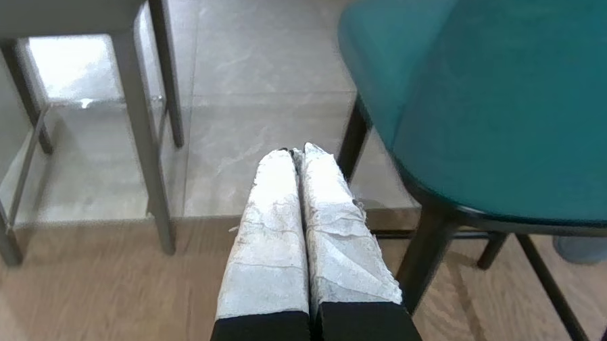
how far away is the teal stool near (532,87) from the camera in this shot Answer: 0.289m.
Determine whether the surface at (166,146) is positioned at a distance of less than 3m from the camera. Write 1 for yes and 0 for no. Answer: 1
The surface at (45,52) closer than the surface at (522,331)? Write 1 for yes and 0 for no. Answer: 0
